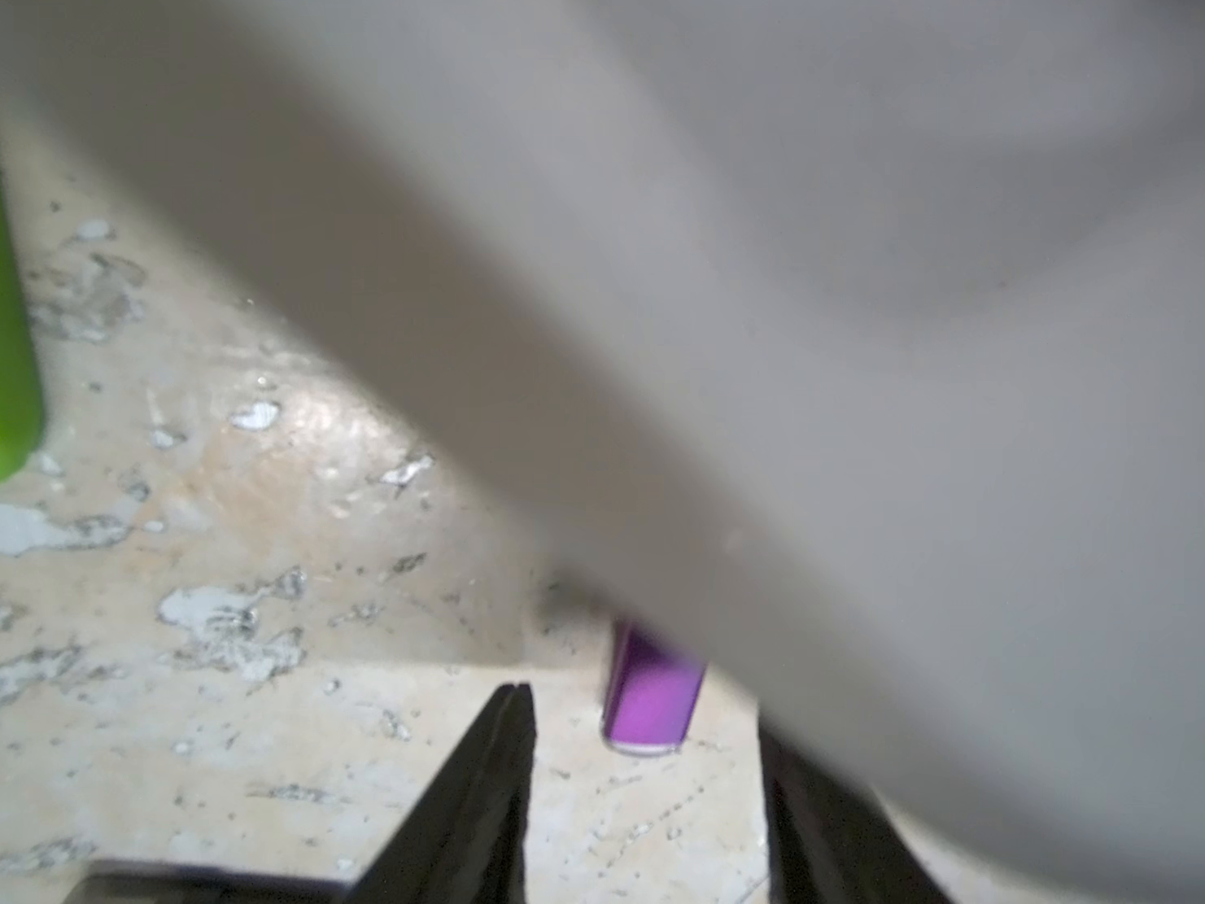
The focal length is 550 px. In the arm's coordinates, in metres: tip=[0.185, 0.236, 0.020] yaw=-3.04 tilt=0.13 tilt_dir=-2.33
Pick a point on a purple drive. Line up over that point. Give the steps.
Purple drive: at (652, 688)
Going straight down, the gripper lands at: (625, 687)
Gap right in the image ~ 0.005 m
Gap up in the image ~ -0.001 m
Image right, in the arm's axes = (cos(yaw), sin(yaw)) = (cos(-3.04), sin(-3.04)) = (-0.995, -0.101)
Image up, in the arm's axes = (-sin(yaw), cos(yaw)) = (0.101, -0.995)
Move = gap right * image right + gap up * image up = 0.005 * (-0.995, -0.101) + (-0.001) * (0.101, -0.995) = (-0.005, 0.000) m
Target = tip + move = (0.185, 0.236) + (-0.005, 0.000) = (0.180, 0.236) m
Length of the move = sqrt((-0.005)**2 + 0.000**2) = 0.005 m
Lined up already (within 0.02 m)? 0.005 < 0.02, so yes
